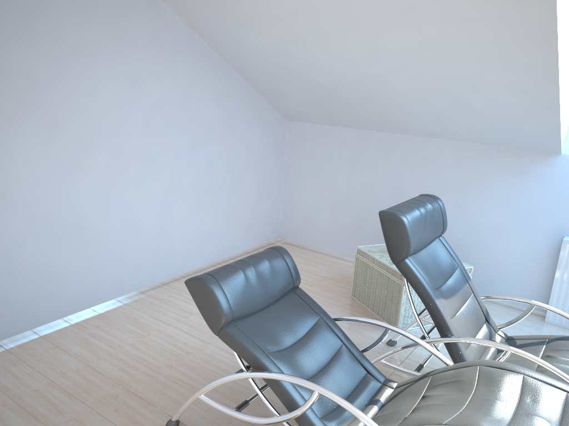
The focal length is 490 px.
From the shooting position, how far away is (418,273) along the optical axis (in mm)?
2911

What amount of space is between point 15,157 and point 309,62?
2.39 metres

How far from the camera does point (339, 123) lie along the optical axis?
535 centimetres

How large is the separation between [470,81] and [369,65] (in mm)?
771

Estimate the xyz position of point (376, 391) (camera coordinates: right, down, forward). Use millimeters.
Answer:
(501, 973, 2683)

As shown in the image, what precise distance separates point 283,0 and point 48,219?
2309 mm

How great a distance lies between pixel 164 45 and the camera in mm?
4136

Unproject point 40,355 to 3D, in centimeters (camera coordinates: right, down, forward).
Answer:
(-170, 99, 342)

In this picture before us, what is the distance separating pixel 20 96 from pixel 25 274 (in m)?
1.25

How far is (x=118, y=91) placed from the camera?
3.87 metres

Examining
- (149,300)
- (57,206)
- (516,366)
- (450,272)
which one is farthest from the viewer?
(149,300)

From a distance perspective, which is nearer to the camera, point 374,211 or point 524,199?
point 524,199

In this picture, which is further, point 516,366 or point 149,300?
point 149,300

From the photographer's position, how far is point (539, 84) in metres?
3.35

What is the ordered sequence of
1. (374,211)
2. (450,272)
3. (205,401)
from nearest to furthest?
(205,401)
(450,272)
(374,211)

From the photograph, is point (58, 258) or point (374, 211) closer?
point (58, 258)

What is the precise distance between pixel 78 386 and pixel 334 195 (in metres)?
3.39

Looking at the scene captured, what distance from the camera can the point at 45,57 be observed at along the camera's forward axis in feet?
11.0

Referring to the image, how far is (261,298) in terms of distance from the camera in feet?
9.04

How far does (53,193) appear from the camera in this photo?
359 cm

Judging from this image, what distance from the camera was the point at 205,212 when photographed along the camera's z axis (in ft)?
16.3

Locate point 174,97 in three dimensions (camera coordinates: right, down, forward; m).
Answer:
(-0.97, -1.02, 4.34)

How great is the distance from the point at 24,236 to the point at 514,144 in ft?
13.3
